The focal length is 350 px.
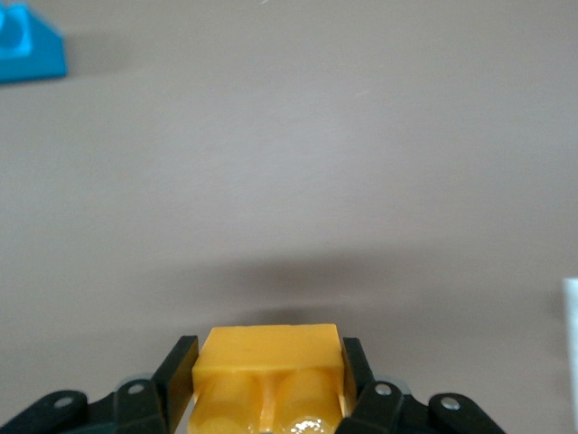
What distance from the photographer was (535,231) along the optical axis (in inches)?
10.65

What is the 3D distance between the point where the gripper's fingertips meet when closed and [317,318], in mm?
110

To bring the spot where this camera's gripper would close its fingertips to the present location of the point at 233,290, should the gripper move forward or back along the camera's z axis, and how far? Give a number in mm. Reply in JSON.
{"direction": "forward", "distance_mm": 103}

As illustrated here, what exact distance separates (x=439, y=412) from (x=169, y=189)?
227mm

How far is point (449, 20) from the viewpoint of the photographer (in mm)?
264

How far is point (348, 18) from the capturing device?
26.2 centimetres

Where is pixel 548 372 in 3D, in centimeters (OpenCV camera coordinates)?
(20.3, 11.9, 27.4)

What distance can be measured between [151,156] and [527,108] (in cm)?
29.1

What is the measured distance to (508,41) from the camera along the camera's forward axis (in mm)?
265

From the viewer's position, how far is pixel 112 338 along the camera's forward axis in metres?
0.27

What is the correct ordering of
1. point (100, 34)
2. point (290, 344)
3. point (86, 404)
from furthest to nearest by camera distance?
point (100, 34)
point (290, 344)
point (86, 404)

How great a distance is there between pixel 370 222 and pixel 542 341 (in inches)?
6.54

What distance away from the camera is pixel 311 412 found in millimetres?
122

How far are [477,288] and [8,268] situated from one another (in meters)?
0.36

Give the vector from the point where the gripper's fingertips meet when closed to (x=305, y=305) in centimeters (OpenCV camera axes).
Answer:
(2.1, 0.2, 10.5)

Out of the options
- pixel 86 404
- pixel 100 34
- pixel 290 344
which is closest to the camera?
pixel 86 404

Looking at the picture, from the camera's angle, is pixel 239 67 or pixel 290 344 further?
pixel 239 67

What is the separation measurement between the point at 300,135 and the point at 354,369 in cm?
18.2

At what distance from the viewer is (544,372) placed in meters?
0.27

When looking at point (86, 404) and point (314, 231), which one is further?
point (314, 231)

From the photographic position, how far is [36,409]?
0.10 meters

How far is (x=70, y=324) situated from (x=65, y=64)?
0.644ft

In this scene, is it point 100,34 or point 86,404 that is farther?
point 100,34

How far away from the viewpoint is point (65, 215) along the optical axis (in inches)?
10.38

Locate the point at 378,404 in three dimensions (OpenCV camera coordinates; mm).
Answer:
(26, 55, 104)

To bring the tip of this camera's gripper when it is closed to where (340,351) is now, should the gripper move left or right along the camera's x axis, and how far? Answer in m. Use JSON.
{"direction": "right", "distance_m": 0.031}

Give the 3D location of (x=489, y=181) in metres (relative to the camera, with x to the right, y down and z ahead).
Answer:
(0.152, -0.031, 0.269)
